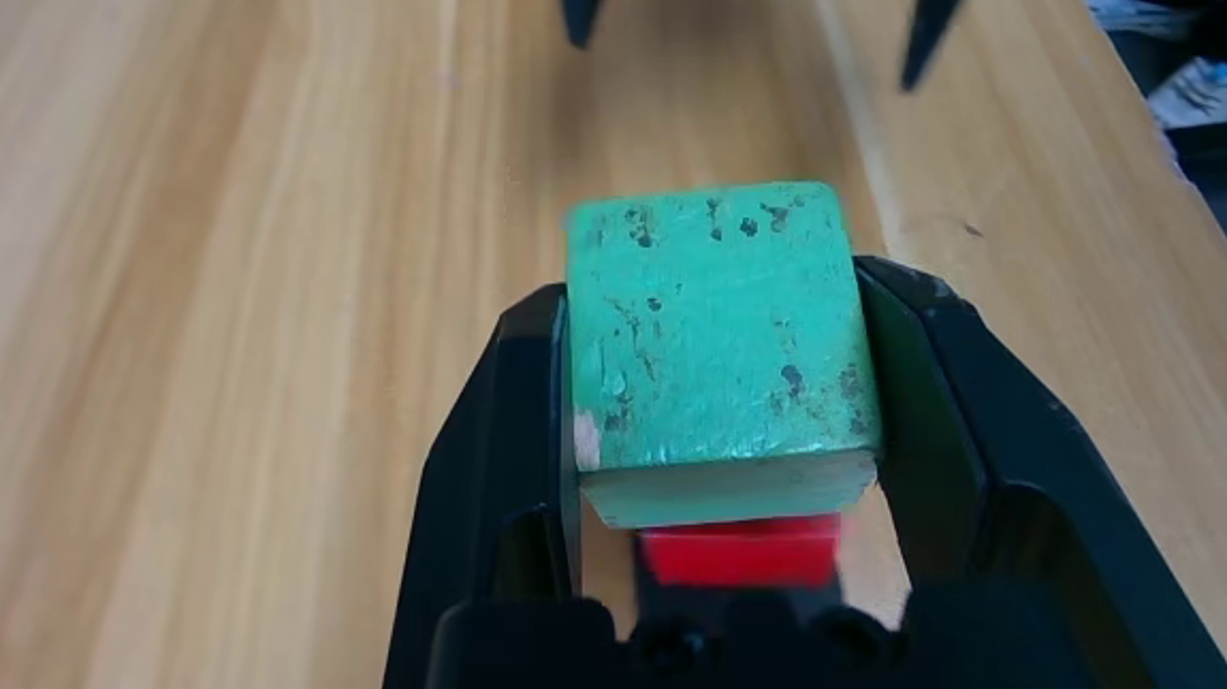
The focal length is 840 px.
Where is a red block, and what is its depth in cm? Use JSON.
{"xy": [779, 551], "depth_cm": 17.3}
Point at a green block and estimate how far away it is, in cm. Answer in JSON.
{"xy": [718, 338], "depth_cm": 11.5}
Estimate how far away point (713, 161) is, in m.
0.276
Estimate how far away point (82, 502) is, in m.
0.233
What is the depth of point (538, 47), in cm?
31.7
